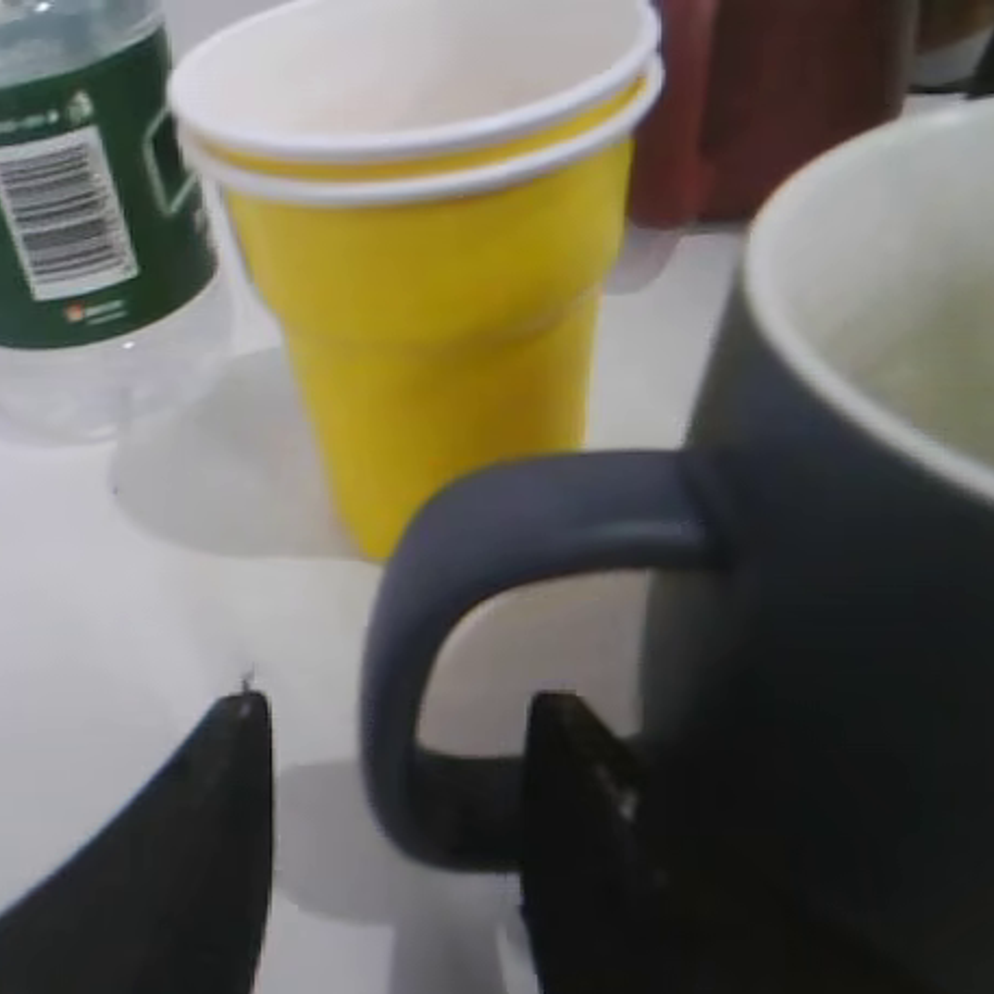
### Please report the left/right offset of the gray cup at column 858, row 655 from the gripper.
36 mm right

